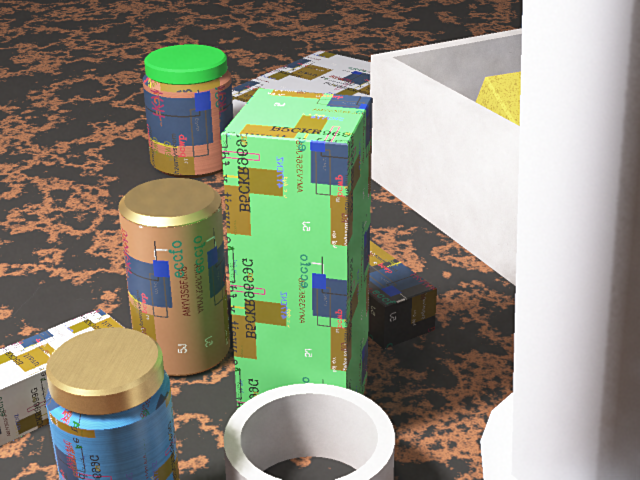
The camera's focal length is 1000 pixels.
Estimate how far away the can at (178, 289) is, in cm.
67.2
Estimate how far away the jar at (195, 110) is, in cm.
93.0
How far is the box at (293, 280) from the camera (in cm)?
59.0
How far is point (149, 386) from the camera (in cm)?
48.3
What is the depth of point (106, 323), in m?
0.66
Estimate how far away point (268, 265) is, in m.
0.56
